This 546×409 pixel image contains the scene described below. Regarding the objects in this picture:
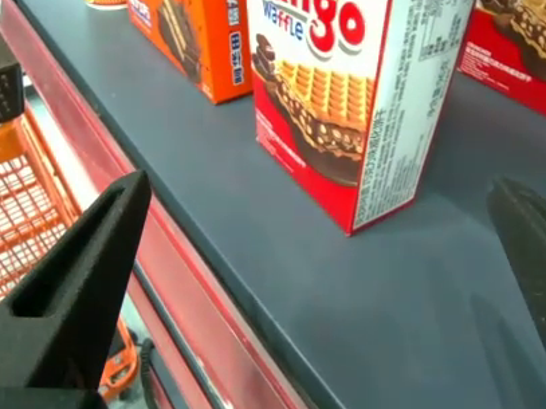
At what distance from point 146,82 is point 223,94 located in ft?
0.23

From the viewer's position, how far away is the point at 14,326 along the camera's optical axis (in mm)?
76

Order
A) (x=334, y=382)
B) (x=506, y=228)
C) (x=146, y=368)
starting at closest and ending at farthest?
(x=506, y=228) → (x=334, y=382) → (x=146, y=368)

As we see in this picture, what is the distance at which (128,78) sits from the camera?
1.169ft

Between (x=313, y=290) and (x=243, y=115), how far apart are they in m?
0.15

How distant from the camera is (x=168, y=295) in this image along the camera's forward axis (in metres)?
0.26

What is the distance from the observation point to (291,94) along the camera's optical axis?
0.779ft

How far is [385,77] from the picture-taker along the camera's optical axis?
0.18 metres

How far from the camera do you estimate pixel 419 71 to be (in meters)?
0.19

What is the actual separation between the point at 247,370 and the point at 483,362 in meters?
0.11

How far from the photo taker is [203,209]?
0.26 m

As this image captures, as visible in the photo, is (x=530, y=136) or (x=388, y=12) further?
(x=530, y=136)

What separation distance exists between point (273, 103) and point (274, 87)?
0.01 meters

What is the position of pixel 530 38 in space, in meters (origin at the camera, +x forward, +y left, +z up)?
(0.296, -0.179, 0.116)

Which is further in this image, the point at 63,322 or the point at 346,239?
the point at 346,239

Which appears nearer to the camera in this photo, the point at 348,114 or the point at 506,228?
the point at 506,228

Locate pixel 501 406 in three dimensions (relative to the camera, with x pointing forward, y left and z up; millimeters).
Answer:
(181, -95, -85)

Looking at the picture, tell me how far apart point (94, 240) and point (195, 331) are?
0.15 metres

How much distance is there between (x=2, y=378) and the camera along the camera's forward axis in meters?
0.07

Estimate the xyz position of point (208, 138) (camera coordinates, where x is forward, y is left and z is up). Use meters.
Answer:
(0.303, 0.043, 0.045)

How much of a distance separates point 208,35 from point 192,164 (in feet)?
0.28

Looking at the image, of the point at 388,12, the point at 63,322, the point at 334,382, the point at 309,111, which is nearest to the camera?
the point at 63,322

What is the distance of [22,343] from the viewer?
72 mm
